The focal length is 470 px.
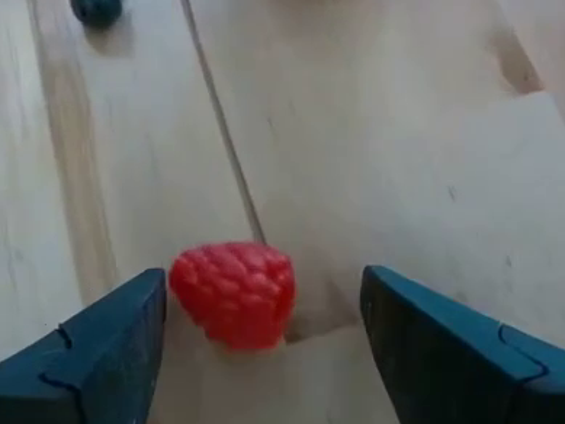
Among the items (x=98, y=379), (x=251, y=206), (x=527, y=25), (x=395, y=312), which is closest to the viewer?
(x=98, y=379)

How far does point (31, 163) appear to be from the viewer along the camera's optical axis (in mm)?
116

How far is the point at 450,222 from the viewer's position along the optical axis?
12.1 centimetres

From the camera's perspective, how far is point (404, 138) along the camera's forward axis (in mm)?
127

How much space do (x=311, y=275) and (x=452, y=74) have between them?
0.07m

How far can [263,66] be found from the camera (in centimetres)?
13.0

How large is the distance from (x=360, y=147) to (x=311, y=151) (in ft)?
0.04

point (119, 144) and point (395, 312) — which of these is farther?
point (119, 144)

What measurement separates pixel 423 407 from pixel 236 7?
112 mm

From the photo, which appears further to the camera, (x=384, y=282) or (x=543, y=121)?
(x=543, y=121)

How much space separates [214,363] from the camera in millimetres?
106

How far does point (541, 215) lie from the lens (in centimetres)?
12.4

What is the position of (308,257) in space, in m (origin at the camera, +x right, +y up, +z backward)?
(0.006, -0.011, -0.115)

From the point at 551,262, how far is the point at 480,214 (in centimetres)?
1.9

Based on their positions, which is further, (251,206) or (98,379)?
(251,206)

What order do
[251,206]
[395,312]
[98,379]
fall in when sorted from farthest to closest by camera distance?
[251,206], [395,312], [98,379]

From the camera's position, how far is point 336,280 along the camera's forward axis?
0.375 feet

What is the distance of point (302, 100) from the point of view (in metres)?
0.13

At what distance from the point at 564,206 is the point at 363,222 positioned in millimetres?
50

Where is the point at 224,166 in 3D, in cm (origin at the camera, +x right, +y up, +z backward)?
(-1.5, 1.2, -12.0)

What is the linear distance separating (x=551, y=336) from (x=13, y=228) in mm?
130

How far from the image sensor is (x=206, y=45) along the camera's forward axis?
13.1 cm

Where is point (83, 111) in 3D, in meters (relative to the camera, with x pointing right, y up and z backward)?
(-0.053, 0.027, -0.121)
